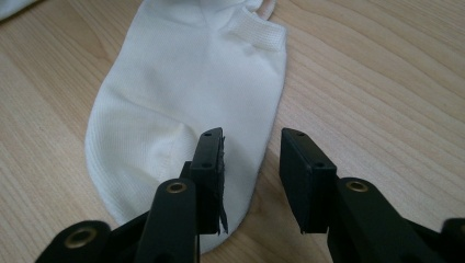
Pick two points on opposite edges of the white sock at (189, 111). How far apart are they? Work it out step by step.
Real span ≈ 9.1 cm
Edge pixels: (94, 105), (273, 117)
Span in the image = √((273 - 94)² + (117 - 105)²) = 179 px
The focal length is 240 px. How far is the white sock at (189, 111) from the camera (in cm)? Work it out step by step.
Distance from the camera = focal length · real span / span in the image = 240 · 9.1 / 179 = 12.2 cm
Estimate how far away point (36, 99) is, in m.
0.13
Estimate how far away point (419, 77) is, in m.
0.13
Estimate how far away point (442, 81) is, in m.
0.13
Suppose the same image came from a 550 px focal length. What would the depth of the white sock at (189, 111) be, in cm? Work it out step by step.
Distance from the camera = focal length · real span / span in the image = 550 · 9.1 / 179 = 28.0 cm
